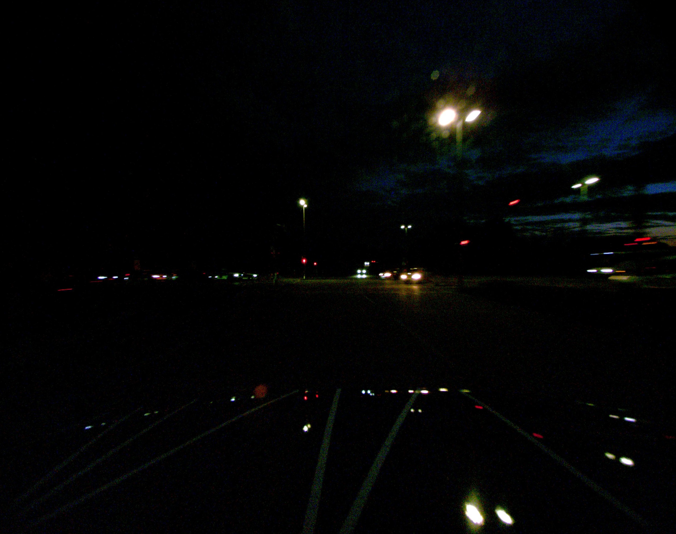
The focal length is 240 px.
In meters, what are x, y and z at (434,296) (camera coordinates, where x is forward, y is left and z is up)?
(12.91, -5.18, -1.44)

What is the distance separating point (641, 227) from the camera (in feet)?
54.1

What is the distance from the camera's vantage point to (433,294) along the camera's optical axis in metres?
13.7

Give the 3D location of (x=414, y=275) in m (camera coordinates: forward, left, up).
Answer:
(22.46, -7.12, -0.52)

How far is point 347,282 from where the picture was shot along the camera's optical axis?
2735 centimetres

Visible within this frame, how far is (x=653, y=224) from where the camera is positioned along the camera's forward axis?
16108 mm

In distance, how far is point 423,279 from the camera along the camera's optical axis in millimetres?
22260

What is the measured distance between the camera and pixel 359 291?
53.4 ft

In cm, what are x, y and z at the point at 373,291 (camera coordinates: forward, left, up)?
(1621, -234, -146)

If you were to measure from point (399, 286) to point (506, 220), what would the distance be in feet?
153

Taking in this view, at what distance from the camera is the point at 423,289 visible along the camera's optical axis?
54.5 feet

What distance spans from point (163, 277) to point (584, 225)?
49.4m

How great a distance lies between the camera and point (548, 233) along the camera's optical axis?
1310 inches

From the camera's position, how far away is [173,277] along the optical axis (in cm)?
2985

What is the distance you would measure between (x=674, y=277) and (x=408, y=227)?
43167 mm
